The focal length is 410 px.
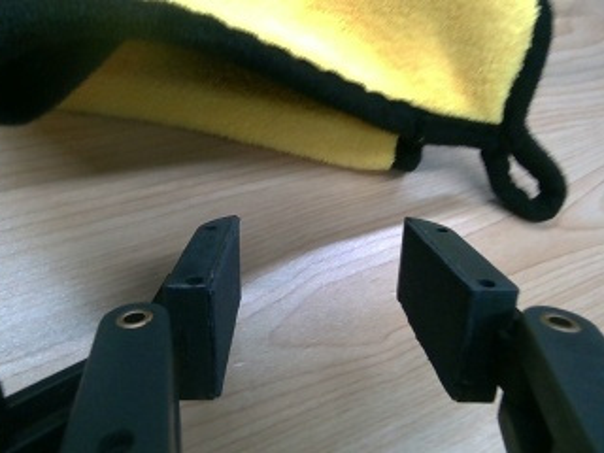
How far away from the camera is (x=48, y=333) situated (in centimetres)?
10.5

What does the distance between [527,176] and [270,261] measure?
0.404ft

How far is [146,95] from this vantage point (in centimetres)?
13.5

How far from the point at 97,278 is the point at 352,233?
0.084 m

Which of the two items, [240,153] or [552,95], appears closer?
[240,153]

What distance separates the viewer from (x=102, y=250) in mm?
120

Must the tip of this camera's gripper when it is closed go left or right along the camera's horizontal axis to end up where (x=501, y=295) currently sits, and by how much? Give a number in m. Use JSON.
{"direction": "right", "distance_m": 0.030}

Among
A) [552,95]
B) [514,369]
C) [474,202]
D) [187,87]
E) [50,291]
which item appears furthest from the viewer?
[552,95]

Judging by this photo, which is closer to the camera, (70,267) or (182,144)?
(70,267)

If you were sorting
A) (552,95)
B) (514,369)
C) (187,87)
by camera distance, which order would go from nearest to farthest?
1. (514,369)
2. (187,87)
3. (552,95)

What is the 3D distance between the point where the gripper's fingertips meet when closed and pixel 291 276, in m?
0.022

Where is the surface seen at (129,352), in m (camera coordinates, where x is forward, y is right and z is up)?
(0.056, -0.024, -0.018)

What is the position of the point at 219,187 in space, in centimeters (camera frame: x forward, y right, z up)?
(14.3, -2.9, 1.4)

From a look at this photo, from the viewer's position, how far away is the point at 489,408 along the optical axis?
0.126 m

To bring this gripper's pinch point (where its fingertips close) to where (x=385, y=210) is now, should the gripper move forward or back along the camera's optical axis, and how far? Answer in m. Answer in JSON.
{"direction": "forward", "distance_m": 0.043}

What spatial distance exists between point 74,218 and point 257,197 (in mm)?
59

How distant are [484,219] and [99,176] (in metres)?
0.144

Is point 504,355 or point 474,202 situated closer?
point 504,355

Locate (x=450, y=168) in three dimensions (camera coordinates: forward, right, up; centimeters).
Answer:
(17.7, 6.2, 2.4)

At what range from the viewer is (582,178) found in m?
0.194

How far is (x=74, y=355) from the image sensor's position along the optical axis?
104 mm

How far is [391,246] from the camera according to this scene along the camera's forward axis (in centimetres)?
14.9

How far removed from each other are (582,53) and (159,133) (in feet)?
0.872

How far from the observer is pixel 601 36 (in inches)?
11.20

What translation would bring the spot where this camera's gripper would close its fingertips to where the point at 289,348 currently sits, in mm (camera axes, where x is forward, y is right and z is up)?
(6, -8, -28)

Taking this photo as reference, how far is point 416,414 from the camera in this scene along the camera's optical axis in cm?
11.9

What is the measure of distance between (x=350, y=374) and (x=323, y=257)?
3.8cm
